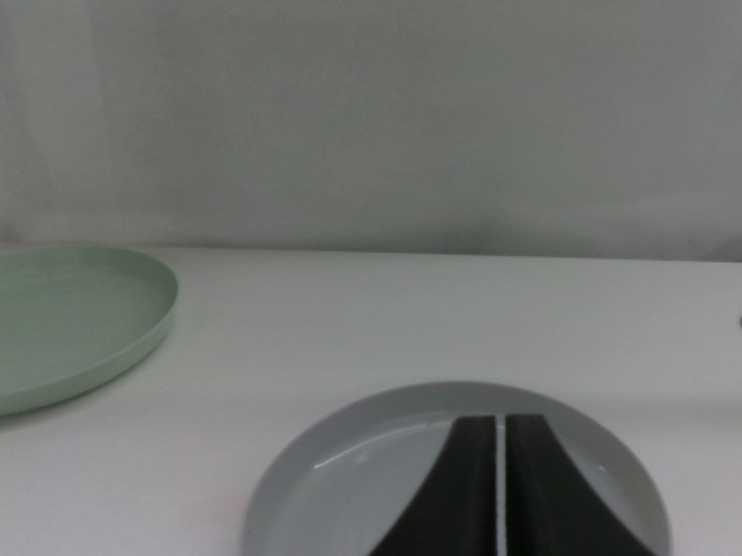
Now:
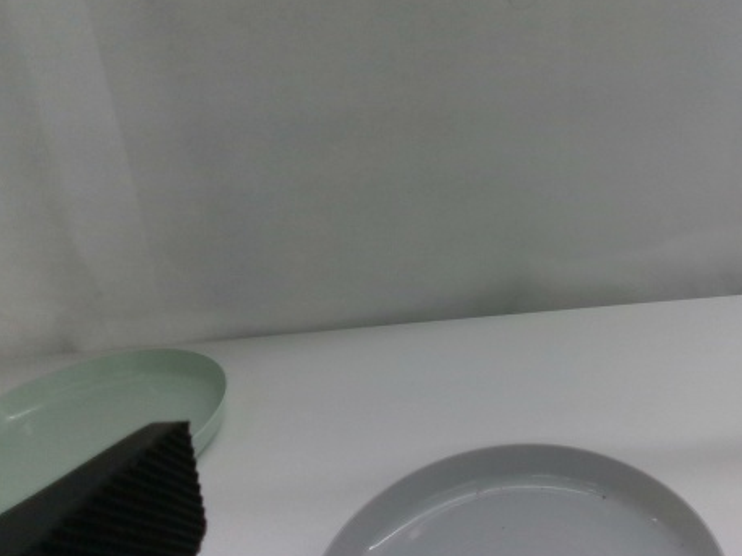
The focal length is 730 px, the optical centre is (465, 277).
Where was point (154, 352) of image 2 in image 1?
[104, 250]
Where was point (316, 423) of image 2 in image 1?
[269, 341]
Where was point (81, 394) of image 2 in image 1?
[23, 285]
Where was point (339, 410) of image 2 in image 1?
[293, 330]
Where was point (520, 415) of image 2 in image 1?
[478, 355]
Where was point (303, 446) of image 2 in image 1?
[253, 361]
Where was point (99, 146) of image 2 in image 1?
[63, 24]
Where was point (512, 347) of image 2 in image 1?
[476, 287]
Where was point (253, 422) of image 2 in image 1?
[203, 332]
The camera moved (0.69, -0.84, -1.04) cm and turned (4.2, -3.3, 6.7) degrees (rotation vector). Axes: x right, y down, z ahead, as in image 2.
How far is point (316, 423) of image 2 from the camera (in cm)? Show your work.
Match in image 1: (269, 341)
Lens distortion: small
With the camera's turn undone = (269, 341) rotated by (-4.2, 3.3, -6.7) degrees = (323, 414)
Parallax in y = 414 - 423 = -9 px, too small to triangulate
Estimated depth ≈ 48.6 cm
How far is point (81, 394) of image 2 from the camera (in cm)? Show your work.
Match in image 1: (23, 285)
Lens distortion: small
With the camera's turn undone = (23, 285) rotated by (-4.2, 3.3, -6.7) degrees = (83, 385)
Parallax in y = 385 - 394 = -9 px, too small to triangulate
Estimated depth ≈ 55.8 cm
